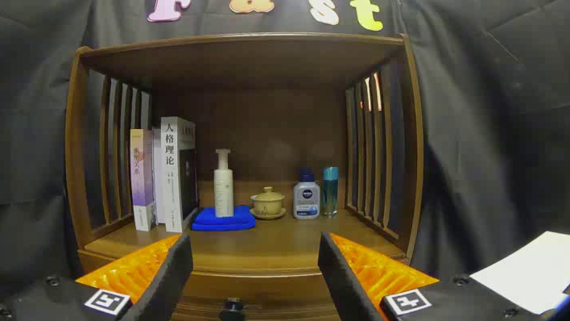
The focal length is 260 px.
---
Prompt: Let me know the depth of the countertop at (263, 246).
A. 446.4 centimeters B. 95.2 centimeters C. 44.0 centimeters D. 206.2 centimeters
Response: C

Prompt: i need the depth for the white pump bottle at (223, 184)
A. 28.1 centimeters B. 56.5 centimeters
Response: B

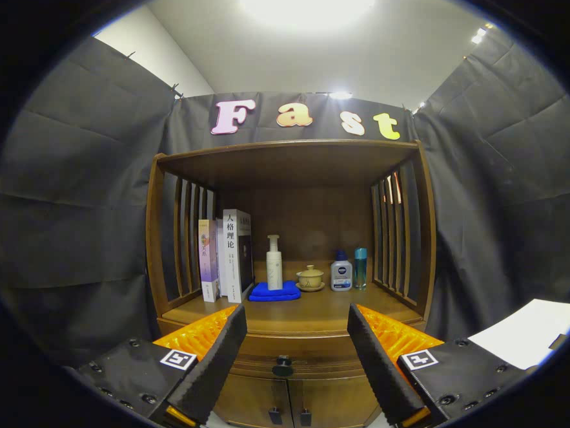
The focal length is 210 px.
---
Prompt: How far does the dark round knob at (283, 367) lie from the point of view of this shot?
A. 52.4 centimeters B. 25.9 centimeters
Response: B

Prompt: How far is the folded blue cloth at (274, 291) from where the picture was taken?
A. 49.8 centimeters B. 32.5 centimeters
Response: A

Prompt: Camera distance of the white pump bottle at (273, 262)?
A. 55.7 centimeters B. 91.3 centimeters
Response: A

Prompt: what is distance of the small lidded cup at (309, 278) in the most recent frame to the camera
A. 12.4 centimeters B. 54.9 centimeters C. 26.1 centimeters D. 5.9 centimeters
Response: B

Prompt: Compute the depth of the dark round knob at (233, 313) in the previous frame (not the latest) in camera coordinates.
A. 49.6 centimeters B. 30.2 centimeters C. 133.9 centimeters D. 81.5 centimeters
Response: B

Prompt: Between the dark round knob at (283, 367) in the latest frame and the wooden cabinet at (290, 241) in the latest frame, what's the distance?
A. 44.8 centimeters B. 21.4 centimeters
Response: A

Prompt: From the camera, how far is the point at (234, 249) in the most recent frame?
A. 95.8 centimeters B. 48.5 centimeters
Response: B

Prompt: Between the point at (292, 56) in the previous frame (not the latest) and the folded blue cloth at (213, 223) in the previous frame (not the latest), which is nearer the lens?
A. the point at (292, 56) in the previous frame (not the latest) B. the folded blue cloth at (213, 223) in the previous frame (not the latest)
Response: A

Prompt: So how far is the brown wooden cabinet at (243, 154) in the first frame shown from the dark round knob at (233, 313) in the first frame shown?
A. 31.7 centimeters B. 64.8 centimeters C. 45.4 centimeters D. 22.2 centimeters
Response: C

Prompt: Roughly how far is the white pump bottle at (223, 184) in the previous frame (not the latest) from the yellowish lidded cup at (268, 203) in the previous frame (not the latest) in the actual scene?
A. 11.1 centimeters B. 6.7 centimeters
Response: A

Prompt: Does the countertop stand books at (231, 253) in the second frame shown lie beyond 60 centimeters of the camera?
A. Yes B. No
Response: B

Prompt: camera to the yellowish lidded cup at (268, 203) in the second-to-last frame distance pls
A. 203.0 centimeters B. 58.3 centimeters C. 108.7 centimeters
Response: B

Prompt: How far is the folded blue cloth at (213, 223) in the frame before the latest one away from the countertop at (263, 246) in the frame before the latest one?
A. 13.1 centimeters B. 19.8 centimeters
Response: A

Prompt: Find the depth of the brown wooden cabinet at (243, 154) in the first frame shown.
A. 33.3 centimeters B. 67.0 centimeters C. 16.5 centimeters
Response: B

